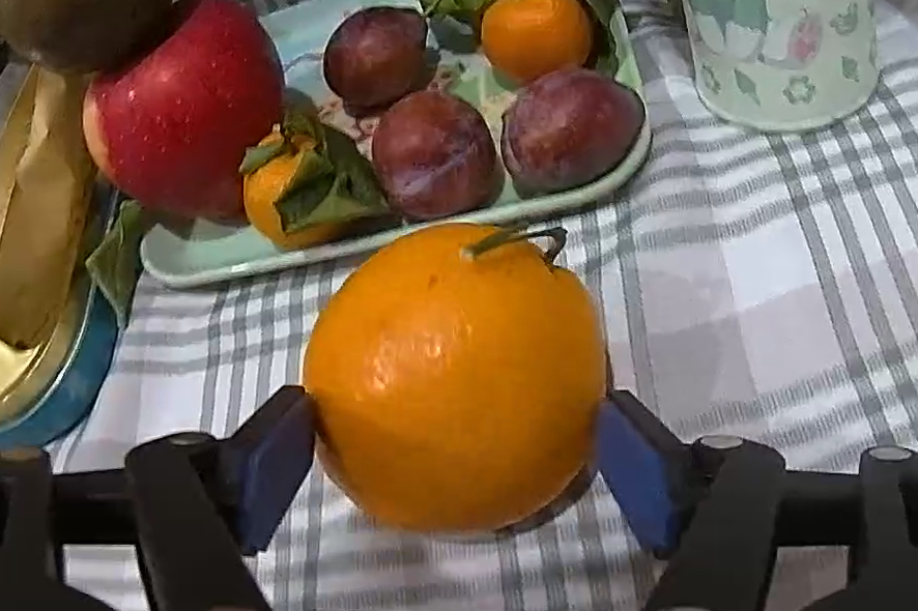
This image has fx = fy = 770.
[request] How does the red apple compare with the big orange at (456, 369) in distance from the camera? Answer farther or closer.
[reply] farther
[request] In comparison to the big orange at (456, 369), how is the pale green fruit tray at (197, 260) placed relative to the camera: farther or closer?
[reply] farther
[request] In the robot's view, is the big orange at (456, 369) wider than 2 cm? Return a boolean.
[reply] true
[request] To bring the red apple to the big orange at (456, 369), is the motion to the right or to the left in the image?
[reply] right
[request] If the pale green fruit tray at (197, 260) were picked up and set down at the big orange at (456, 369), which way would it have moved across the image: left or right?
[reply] right
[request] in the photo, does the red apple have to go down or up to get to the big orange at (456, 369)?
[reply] down
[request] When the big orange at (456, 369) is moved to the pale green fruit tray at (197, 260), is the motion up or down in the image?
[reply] up
